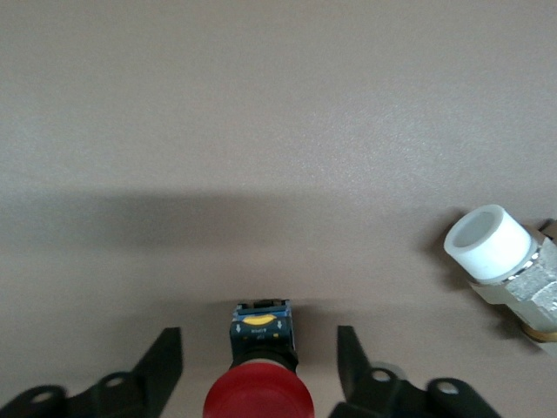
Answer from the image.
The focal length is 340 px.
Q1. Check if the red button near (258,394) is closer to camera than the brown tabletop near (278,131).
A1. yes

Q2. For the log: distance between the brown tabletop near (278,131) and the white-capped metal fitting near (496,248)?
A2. 11.9 cm

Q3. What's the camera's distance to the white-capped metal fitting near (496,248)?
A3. 15.0 cm

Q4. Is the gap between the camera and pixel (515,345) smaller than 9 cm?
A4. no

